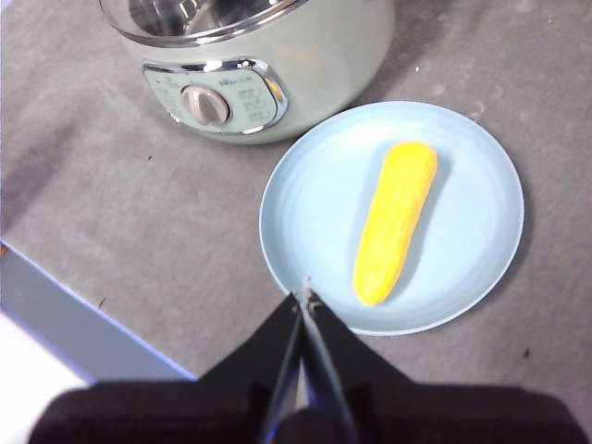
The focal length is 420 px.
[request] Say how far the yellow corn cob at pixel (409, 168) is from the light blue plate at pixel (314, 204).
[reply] 8.9 cm
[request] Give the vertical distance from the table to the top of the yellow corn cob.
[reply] 4.0 cm
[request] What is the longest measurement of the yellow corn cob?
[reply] 13.2 cm
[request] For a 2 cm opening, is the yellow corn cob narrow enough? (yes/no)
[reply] no
